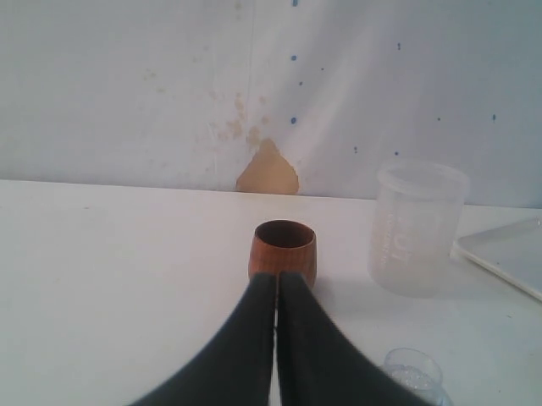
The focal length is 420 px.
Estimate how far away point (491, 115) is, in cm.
71.2
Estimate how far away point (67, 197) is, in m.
0.693
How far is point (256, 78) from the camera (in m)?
0.686
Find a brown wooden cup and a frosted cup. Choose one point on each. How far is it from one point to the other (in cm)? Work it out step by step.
Brown wooden cup: pixel (281, 254), depth ≈ 41.8 cm
Frosted cup: pixel (420, 199), depth ≈ 44.3 cm
Offset across the image ≈ 15.7 cm
Depth offset = 44.3 - 41.8 = 2.5 cm
Distance = sqrt(offset across the image^2 + depth offset^2) = sqrt(15.7^2 + 2.5^2) = 15.9 cm
